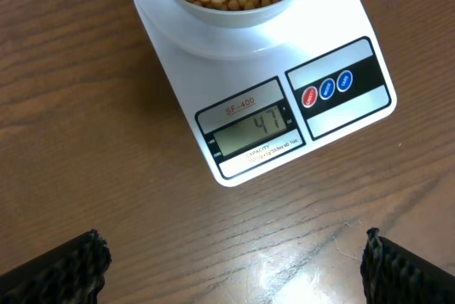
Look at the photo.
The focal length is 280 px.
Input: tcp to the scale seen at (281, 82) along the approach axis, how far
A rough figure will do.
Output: 0.13 m
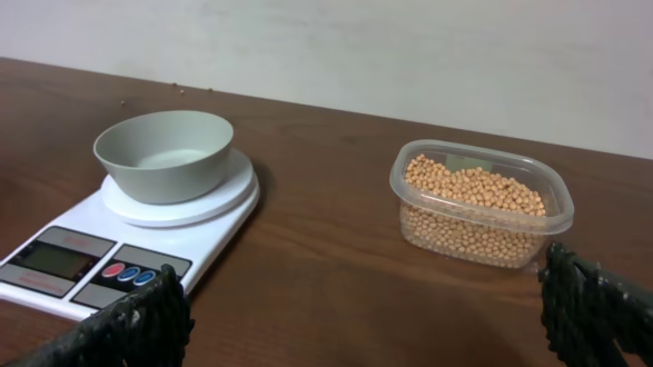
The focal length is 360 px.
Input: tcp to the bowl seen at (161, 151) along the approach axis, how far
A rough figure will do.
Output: 0.28 m
